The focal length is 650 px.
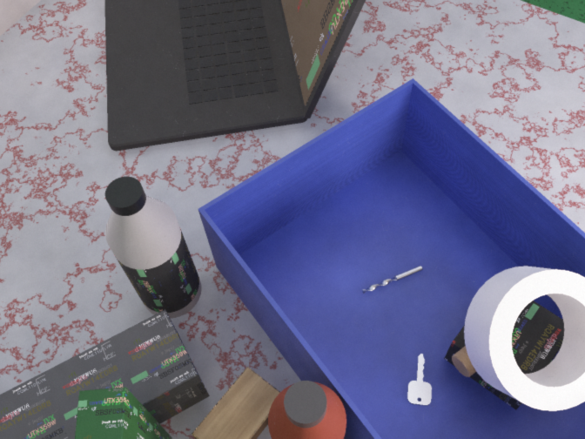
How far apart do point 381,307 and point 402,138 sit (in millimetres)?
202

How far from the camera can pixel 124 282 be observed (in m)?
0.699

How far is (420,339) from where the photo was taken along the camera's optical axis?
64.9cm

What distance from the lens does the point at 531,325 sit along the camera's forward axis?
602 millimetres

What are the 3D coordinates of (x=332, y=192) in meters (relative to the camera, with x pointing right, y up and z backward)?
(0.046, 0.031, -0.735)

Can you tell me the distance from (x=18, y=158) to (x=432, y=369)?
1.758 ft

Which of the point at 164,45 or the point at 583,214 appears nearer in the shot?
the point at 583,214

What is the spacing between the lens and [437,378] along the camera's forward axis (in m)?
0.629

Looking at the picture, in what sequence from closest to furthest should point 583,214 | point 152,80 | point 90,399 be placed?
point 90,399
point 583,214
point 152,80

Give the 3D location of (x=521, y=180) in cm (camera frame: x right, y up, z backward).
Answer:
(21.2, 3.6, -60.1)

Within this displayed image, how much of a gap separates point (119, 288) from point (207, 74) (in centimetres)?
29.9

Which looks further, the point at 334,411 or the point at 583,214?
the point at 583,214

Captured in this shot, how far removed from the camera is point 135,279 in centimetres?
60.0

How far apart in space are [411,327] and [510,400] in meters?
0.115

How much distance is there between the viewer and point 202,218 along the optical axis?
60.7 centimetres

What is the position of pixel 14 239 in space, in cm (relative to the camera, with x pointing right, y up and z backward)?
(-30.9, -2.3, -73.2)

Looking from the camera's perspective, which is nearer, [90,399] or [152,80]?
[90,399]

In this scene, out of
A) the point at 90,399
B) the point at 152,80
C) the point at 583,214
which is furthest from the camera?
the point at 152,80

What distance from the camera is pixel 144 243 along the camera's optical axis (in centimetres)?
55.3

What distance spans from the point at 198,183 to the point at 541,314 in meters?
0.398

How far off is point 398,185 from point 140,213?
321 mm

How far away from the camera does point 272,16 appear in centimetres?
87.8

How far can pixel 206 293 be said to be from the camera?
68.9 cm
